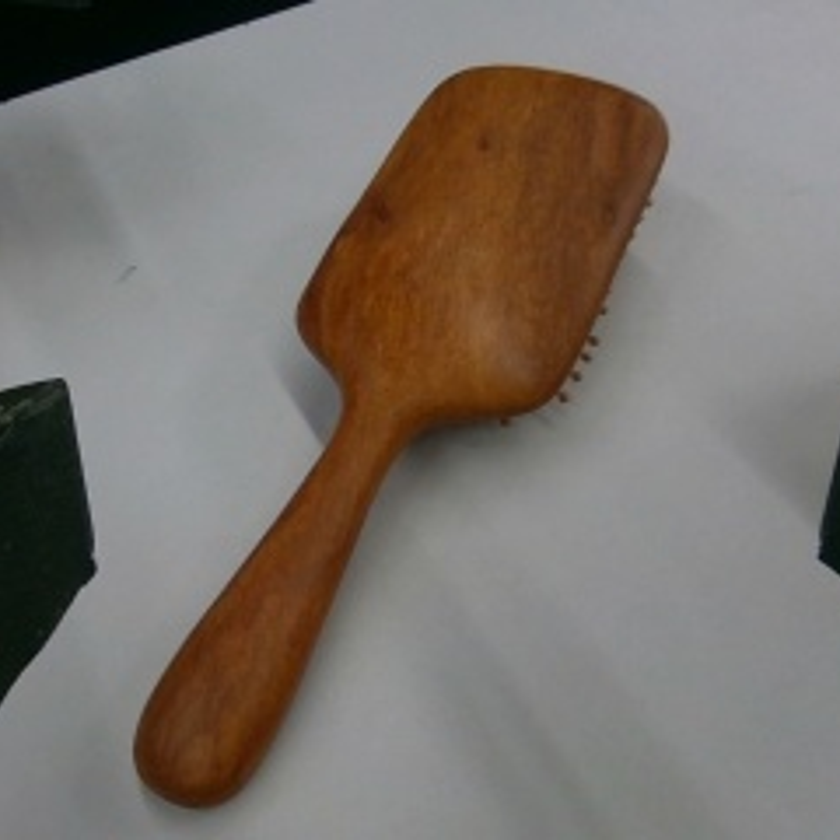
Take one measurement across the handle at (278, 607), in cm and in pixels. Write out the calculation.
Actual size ≈ 2.4 cm
Edges: (228, 582), (318, 627)
Apparent size = √((318 − 228)² + (627 − 582)²) = 101 px
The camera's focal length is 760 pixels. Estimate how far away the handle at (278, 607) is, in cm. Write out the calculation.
Depth = focal length × actual size ÷ apparent size = 760 × 2.4 ÷ 101 = 18.1 cm
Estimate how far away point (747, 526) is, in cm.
20.4
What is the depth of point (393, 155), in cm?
24.3
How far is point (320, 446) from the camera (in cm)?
22.9
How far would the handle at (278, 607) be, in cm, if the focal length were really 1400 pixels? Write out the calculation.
Depth = focal length × actual size ÷ apparent size = 1400 × 2.4 ÷ 101 = 33.3 cm
